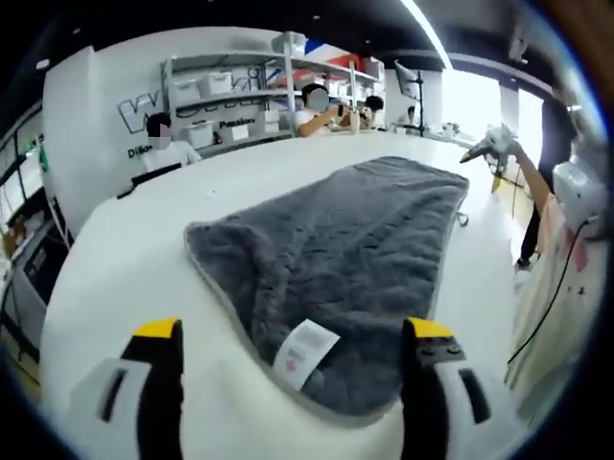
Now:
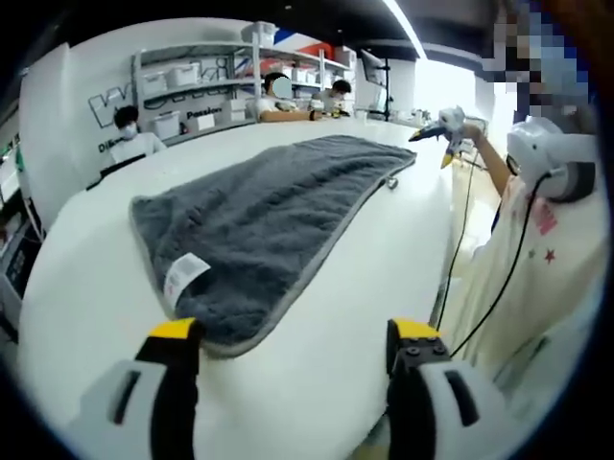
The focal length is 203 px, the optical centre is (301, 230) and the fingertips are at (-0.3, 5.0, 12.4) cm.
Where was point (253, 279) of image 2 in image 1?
[384, 346]
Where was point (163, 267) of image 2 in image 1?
[271, 335]
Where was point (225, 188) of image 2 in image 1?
[309, 223]
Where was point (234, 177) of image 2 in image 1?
[312, 208]
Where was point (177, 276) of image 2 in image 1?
[301, 350]
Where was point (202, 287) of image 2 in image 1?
[327, 359]
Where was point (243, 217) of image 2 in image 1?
[345, 264]
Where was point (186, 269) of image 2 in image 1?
[311, 342]
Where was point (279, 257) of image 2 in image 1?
[399, 316]
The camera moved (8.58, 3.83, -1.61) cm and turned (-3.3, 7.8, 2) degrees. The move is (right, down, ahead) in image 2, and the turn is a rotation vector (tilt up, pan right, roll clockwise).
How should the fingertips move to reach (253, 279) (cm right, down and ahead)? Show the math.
Same point in image 1: (384, 346)
Lens distortion: too large to triangulate
Depth by eye ≈ 15.5 cm
Right of the camera ≈ -3.8 cm
Down from the camera ≈ 4.0 cm
From the fingertips = (right, down, depth) − fingertips = (-3.8, 4.0, 15.5) − (-0.3, 5.0, 12.4) = (-3.5, -1.0, 3.1) cm
Would closing now pinch that exact spot? no
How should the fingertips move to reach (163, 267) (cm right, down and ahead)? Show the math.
Same point in image 1: (271, 335)
Lens distortion: too large to triangulate
Depth by eye ≈ 15.0 cm
Right of the camera ≈ -12.4 cm
Down from the camera ≈ 3.4 cm
From the fingertips = (right, down, depth) − fingertips = (-12.4, 3.4, 15.0) − (-0.3, 5.0, 12.4) = (-12.1, -1.6, 2.6) cm
Would closing now pinch that exact spot? no
